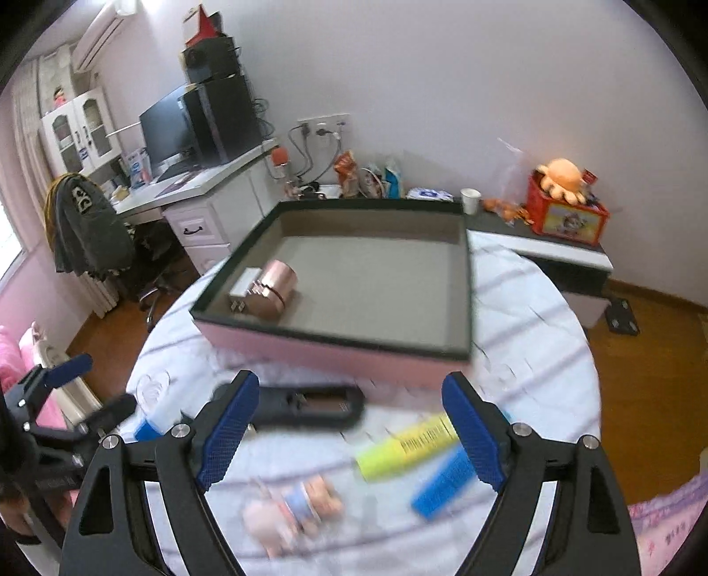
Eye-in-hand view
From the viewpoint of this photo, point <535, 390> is 196mm away.
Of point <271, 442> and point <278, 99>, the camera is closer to point <271, 442>.
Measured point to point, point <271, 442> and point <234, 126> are 1148mm apart.
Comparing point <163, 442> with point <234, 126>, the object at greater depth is point <234, 126>.
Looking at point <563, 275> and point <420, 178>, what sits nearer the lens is point <563, 275>.
